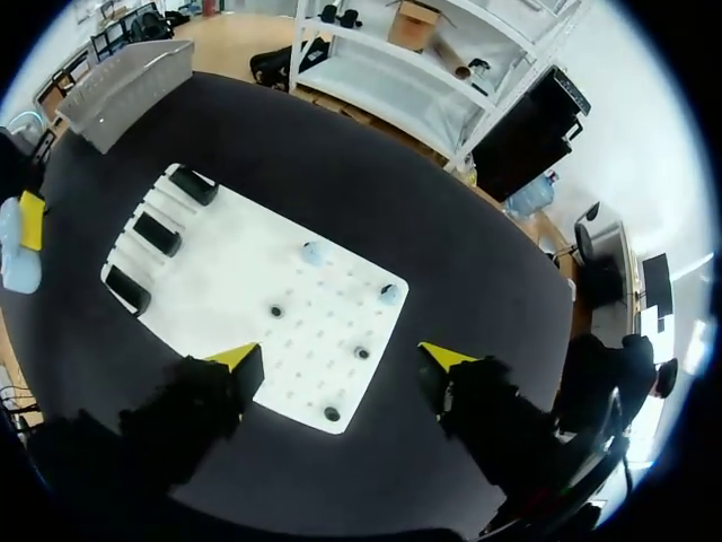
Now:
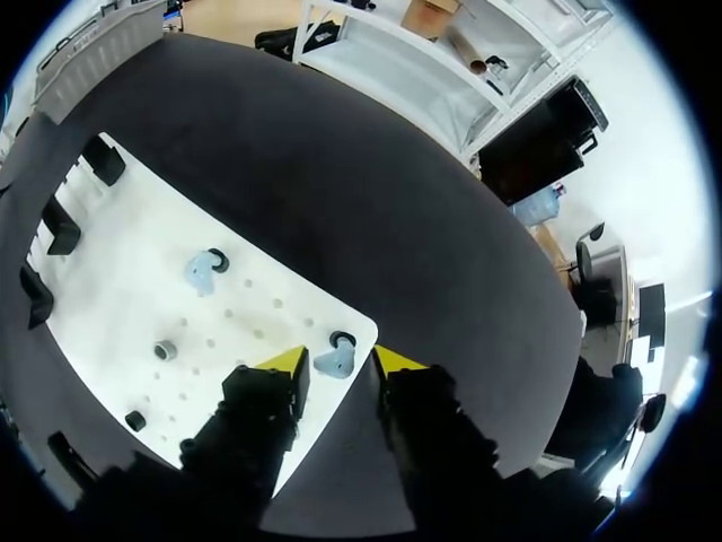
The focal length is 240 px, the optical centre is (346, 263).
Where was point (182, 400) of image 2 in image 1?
[289, 344]
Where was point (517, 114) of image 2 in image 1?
[502, 112]
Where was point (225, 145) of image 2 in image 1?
[293, 177]
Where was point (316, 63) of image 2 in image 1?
[312, 82]
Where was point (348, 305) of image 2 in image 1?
[389, 273]
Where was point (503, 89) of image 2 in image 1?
[488, 89]
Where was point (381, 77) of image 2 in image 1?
[374, 90]
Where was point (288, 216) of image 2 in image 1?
[346, 222]
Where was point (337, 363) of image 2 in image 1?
[393, 295]
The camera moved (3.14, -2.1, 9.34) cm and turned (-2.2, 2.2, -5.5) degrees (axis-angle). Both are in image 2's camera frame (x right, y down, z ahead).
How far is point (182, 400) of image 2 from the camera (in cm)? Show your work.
In image 1: (289, 344)
Lens distortion: too large to triangulate
Depth ≈ 9.6 cm
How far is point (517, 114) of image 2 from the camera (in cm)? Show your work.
In image 1: (502, 112)
Lens distortion: too large to triangulate
Depth ≈ 69.7 cm
